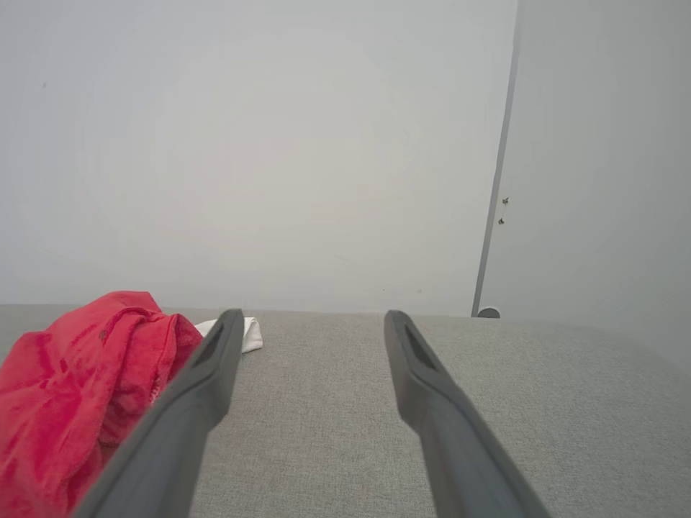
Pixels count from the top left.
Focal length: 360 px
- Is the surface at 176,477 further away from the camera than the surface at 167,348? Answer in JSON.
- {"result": false}
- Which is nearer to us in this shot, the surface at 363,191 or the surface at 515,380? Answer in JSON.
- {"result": "surface at 515,380"}
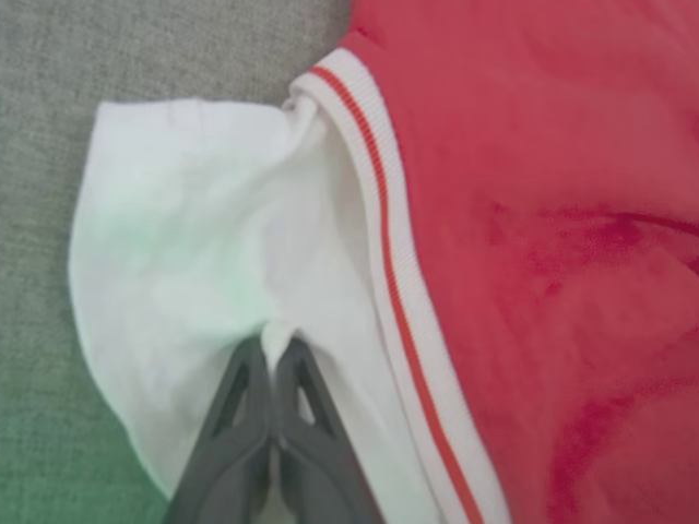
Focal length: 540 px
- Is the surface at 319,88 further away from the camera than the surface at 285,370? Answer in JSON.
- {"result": true}
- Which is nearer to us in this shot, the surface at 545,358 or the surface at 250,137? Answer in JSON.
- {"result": "surface at 250,137"}
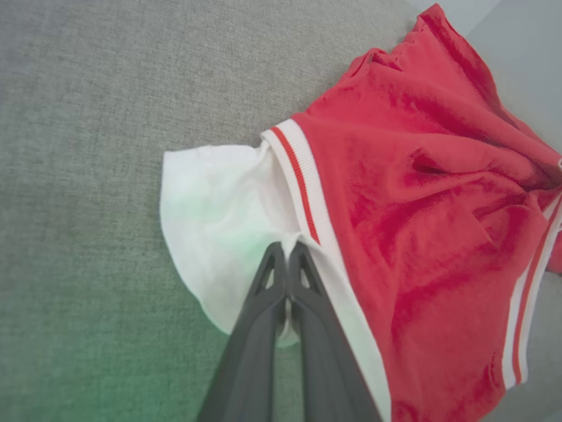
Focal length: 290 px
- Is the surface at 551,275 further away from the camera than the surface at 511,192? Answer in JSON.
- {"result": true}
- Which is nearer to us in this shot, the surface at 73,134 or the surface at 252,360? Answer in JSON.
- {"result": "surface at 252,360"}
